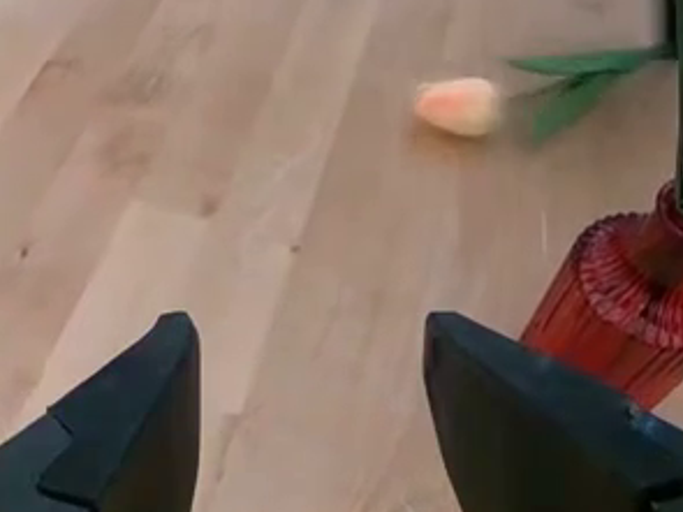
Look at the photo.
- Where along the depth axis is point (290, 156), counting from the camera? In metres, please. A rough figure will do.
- 0.42 metres
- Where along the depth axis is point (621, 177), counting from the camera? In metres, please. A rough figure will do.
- 0.43 metres
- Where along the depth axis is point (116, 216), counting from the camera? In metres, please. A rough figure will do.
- 0.39 metres
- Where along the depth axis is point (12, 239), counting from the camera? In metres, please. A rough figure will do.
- 0.38 metres
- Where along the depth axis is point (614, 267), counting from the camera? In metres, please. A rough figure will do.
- 0.28 metres
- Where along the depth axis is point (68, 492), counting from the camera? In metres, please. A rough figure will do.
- 0.06 metres
